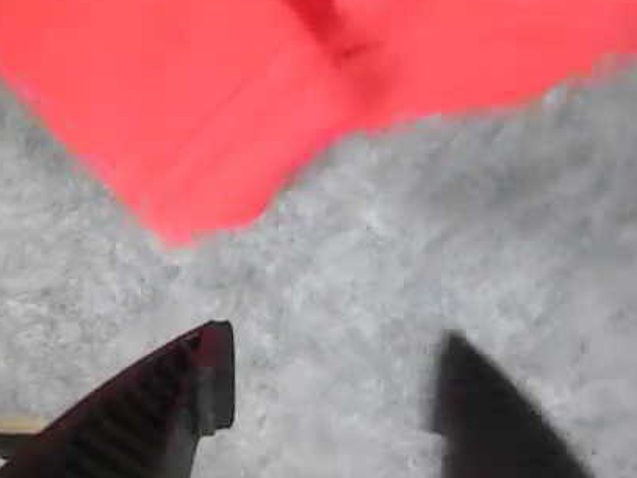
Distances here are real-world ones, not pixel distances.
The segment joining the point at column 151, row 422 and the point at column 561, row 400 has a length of 137 mm.
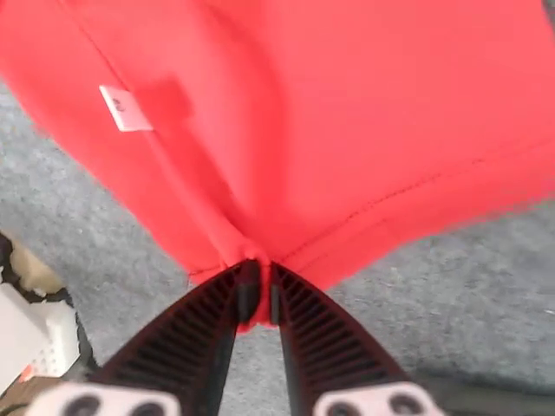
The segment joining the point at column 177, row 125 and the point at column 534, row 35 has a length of 121 mm.
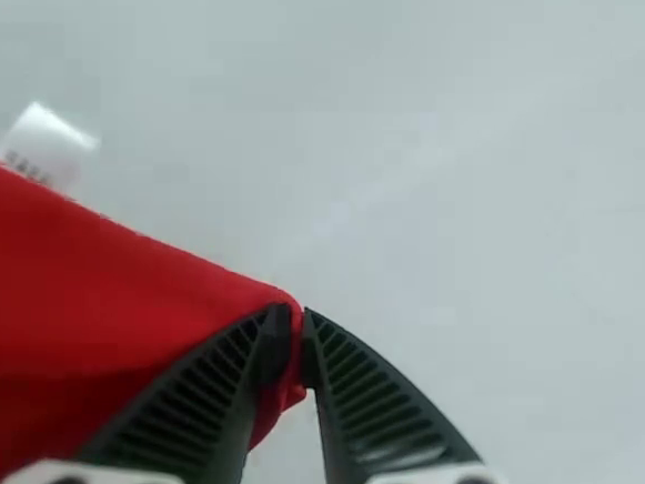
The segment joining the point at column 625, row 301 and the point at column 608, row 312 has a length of 22 mm.
